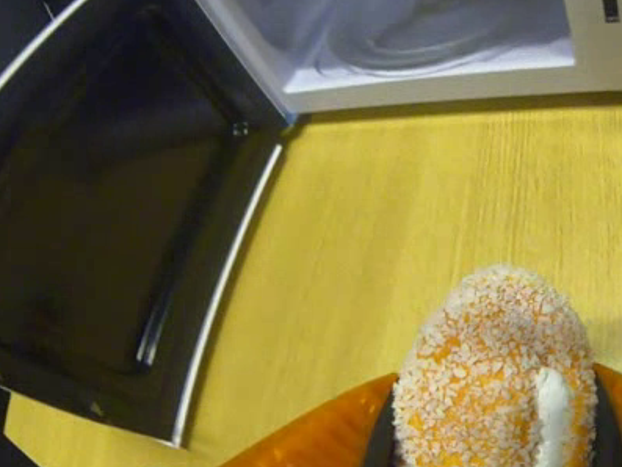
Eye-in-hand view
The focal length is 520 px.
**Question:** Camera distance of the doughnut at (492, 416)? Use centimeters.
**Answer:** 10.6 centimeters

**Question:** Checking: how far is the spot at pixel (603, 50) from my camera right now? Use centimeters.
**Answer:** 27.3 centimeters

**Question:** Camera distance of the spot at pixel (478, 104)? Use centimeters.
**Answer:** 38.0 centimeters

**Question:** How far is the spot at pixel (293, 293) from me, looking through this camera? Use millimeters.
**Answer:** 370 millimeters

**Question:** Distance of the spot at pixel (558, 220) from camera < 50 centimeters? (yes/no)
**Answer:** Yes

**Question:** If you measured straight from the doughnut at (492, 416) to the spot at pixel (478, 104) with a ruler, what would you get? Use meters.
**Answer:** 0.337 meters

